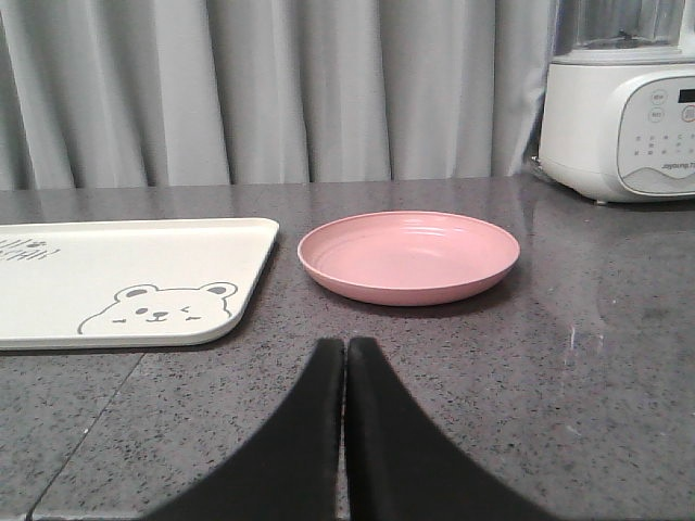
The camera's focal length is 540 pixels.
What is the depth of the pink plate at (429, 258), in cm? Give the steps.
True size ≈ 18.8 cm
Opposite edges: (300, 258), (516, 258)
Apparent size = 516 - 300 = 216 px
Distance from the camera = focal length * true size / apparent size = 540 * 18.8 / 216 = 47.0 cm
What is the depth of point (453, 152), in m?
0.83
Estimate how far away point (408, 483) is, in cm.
6.6
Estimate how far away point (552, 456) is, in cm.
27.5
